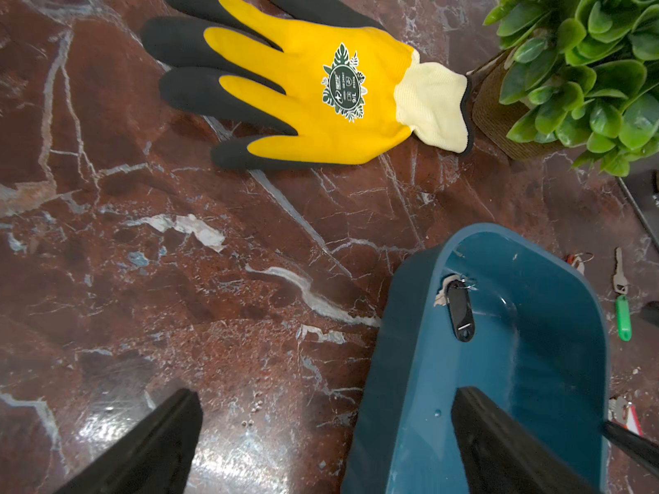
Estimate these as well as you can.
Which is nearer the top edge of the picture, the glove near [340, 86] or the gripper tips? The glove near [340, 86] is nearer the top of the picture than the gripper tips.
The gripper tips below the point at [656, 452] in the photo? No.
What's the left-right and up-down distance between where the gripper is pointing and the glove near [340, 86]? Correction is 0.4 inches right and 3.7 inches up.
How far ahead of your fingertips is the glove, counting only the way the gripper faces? Close to 6.4 inches.
